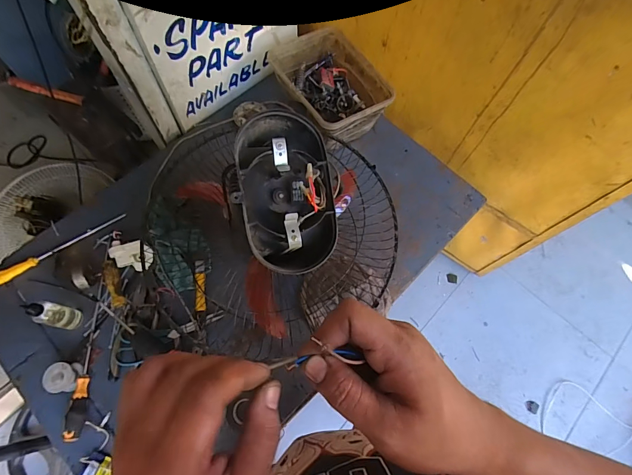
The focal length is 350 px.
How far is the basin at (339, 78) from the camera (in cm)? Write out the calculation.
Edges: (281, 43), (366, 133)
Real size ≈ 30.5 cm
Size in the image = √((366 - 281)² + (133 - 43)²) = 124 px
Depth = focal length · real size / size in the image = 350 · 30.5 / 124 = 86.1 cm
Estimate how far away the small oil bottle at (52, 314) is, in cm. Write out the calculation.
Edges: (22, 306), (82, 321)
Real size ≈ 11.7 cm
Size in the image = √((82 - 22)² + (321 - 306)²) = 62 px
Depth = focal length · real size / size in the image = 350 · 11.7 / 62 = 66.0 cm
